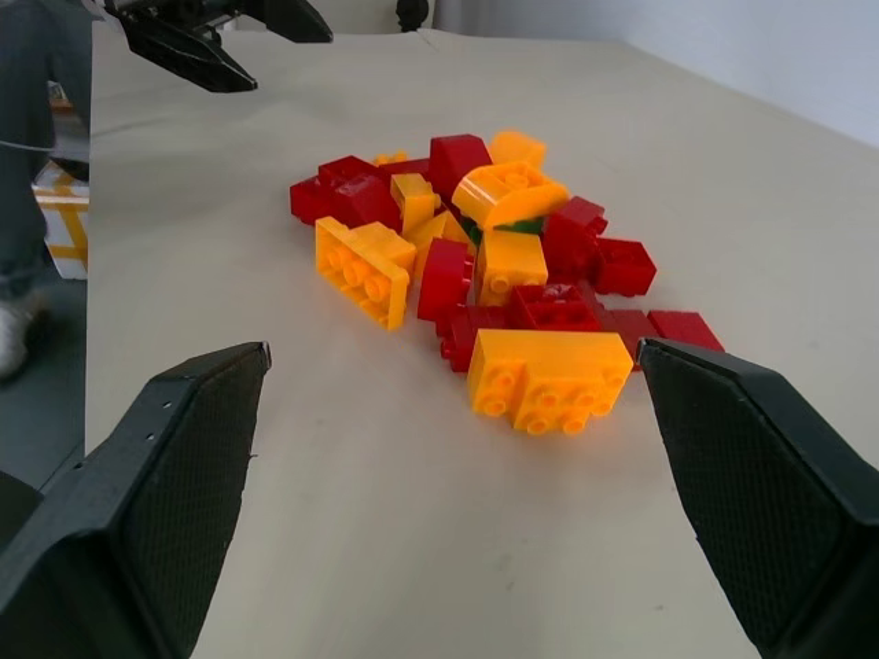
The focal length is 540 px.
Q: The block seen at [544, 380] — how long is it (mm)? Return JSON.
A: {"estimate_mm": 63}
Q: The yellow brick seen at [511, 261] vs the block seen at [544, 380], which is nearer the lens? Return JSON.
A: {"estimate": "block"}
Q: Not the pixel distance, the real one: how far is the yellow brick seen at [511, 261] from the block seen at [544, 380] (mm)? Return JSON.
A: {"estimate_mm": 82}
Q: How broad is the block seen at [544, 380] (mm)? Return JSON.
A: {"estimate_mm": 40}
